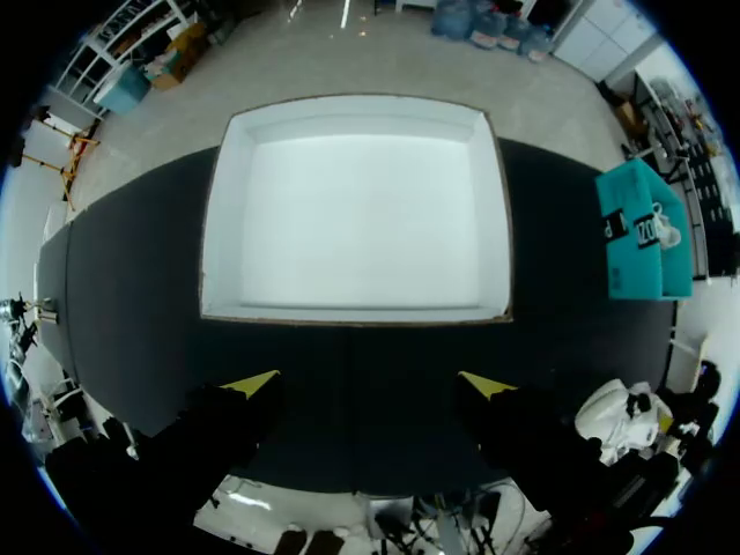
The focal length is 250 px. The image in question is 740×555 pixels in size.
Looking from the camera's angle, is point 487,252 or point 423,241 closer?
point 487,252

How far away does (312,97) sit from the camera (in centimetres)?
25.2

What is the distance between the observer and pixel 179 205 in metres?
0.352

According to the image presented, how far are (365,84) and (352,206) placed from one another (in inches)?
13.45

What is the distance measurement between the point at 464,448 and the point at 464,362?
0.582 ft

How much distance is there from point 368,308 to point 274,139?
0.326m

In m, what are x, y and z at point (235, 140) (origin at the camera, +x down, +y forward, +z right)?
(-0.215, 0.279, -0.204)

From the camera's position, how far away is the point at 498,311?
26.8 cm

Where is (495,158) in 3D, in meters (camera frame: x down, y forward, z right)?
(-0.161, 0.256, 0.160)

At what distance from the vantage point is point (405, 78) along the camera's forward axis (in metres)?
0.415

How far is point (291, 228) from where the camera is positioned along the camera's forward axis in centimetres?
34.9

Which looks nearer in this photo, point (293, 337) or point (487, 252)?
point (487, 252)

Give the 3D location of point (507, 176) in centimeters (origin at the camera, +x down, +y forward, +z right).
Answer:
(-18.9, 35.2, 23.9)

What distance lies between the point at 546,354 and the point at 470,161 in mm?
367

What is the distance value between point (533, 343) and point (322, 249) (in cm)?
38.7

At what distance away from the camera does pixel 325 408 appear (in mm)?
349

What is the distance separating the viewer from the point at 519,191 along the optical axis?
0.352 m

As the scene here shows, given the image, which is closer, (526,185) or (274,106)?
(274,106)

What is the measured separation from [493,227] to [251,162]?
1.300 ft

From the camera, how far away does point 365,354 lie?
0.349 metres

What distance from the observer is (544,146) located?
1.170ft
